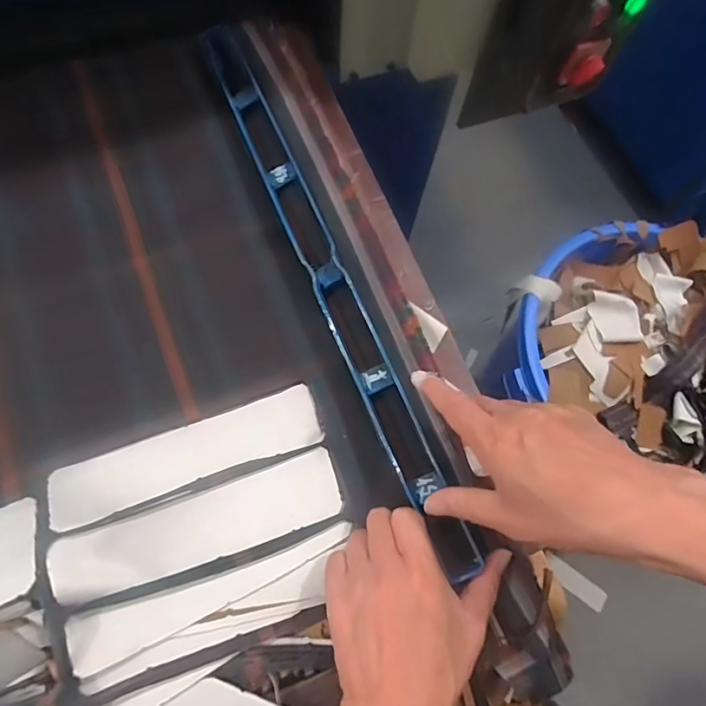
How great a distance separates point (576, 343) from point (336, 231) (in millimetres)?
626

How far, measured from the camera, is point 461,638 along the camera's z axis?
0.312 meters

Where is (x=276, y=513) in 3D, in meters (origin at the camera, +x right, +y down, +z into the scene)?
(-0.059, 0.122, 0.370)

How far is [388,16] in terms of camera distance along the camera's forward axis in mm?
565

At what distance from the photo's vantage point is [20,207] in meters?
0.445

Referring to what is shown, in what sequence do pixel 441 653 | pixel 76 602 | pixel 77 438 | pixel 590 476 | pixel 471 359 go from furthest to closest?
pixel 471 359
pixel 77 438
pixel 76 602
pixel 441 653
pixel 590 476

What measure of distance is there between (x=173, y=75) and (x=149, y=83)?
0.025m

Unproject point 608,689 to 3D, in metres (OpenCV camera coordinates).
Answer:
(0.667, 0.878, 1.267)

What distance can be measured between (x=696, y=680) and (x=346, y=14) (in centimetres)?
157.3

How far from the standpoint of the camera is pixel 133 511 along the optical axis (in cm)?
35.3

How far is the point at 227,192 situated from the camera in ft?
1.487

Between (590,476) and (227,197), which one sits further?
(227,197)

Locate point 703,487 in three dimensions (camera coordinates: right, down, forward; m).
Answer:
(0.179, 0.068, 0.248)

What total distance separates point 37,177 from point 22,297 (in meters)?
0.124

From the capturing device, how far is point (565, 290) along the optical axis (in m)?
1.010

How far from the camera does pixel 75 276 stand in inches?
16.74

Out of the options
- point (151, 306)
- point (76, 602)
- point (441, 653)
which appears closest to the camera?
point (441, 653)

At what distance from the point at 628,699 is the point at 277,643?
4.461 ft

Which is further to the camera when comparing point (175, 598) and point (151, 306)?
point (151, 306)

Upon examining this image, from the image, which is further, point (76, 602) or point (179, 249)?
point (179, 249)

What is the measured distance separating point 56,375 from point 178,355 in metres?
0.094

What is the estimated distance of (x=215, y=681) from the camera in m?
0.334

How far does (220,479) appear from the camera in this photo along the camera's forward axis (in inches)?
14.87
